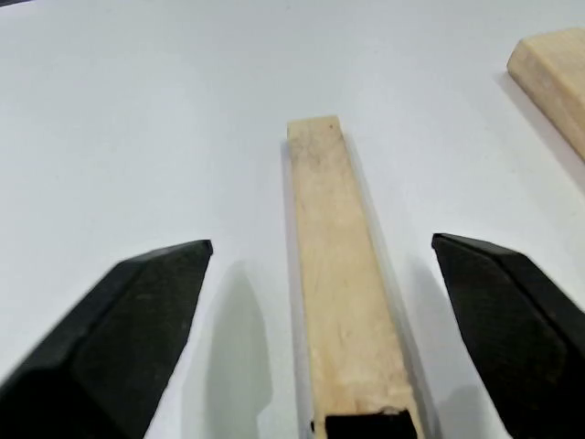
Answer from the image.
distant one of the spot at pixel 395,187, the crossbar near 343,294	The spot at pixel 395,187.
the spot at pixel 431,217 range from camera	13 cm.
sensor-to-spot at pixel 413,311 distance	11 cm.
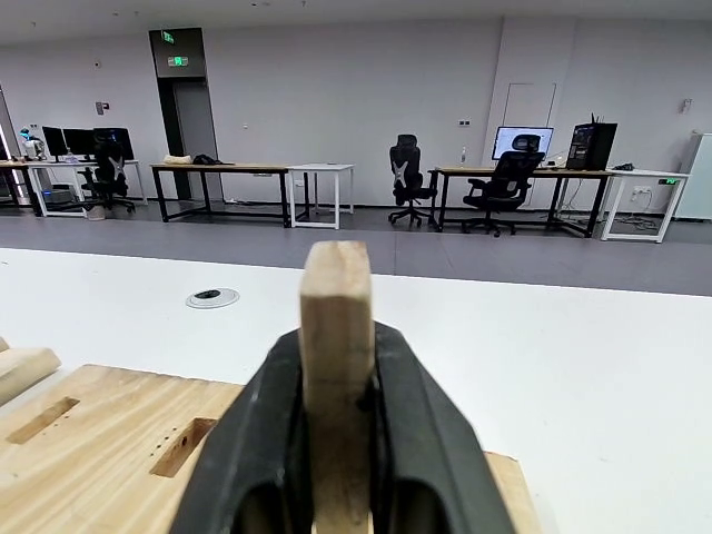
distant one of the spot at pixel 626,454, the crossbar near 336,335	The spot at pixel 626,454.
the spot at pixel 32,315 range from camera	33 cm.
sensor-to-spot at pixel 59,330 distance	31 cm.
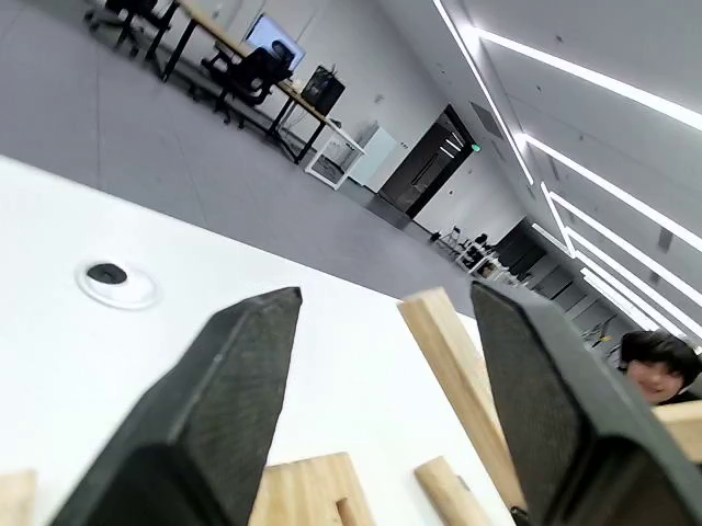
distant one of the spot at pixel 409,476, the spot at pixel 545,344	The spot at pixel 409,476.
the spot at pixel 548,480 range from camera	6 cm.
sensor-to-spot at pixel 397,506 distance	34 cm.
